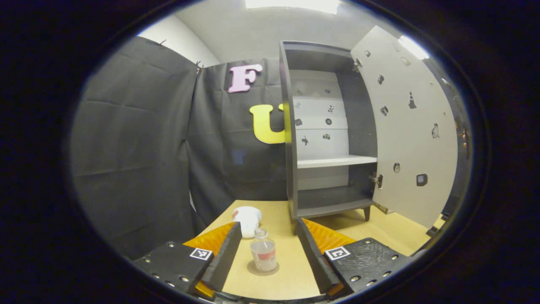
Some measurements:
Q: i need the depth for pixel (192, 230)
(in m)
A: 0.746 m
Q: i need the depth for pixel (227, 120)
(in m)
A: 0.918 m
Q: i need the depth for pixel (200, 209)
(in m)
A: 0.912 m
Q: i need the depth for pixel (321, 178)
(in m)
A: 0.680 m
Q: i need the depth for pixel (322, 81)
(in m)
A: 0.692 m
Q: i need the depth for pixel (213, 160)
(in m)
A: 0.911 m
